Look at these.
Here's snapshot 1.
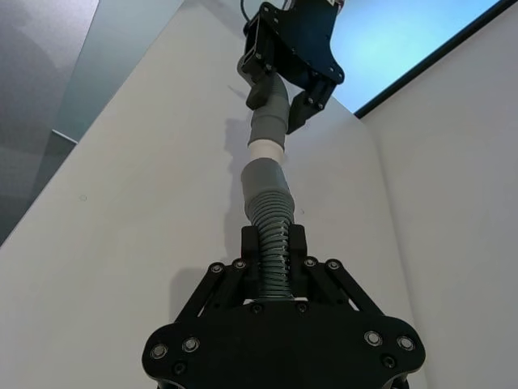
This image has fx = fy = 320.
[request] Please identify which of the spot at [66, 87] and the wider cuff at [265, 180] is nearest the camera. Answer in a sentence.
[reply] Of the two, the spot at [66, 87] and the wider cuff at [265, 180], the one nearest the camera is the wider cuff at [265, 180].
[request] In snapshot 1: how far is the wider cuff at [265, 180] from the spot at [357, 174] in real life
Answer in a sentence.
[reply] Going straight from the spot at [357, 174] to the wider cuff at [265, 180] covers 469 millimetres.
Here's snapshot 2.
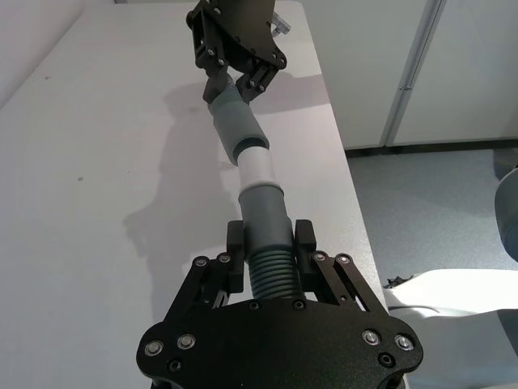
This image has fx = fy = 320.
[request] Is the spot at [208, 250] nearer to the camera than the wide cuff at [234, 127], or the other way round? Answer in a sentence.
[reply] Looking at the wide cuff at [234, 127] and the spot at [208, 250], what sits nearer the lens is the wide cuff at [234, 127].
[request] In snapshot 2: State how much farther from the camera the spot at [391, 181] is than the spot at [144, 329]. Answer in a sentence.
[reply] Subtracting the depth of the spot at [144, 329] from that of the spot at [391, 181] gives 922 millimetres.
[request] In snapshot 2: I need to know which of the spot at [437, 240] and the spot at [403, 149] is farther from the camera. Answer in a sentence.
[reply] Checking the spot at [437, 240] against the spot at [403, 149], the farther from the camera turns out to be the spot at [403, 149].
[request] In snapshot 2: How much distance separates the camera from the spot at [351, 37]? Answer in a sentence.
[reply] The z-distance from the camera to the spot at [351, 37] is 875 millimetres.
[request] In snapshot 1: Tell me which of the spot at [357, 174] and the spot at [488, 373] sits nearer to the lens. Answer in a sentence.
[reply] Between the spot at [357, 174] and the spot at [488, 373], the one more in the foreground is the spot at [488, 373].
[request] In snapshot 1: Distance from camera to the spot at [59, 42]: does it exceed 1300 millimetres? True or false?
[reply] False
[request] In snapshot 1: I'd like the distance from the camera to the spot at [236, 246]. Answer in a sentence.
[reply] The spot at [236, 246] lies at roughly 338 millimetres from the camera.
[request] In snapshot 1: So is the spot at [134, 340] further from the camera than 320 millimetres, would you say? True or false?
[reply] False
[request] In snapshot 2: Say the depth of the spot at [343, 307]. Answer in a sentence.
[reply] The spot at [343, 307] is at a depth of 123 millimetres.
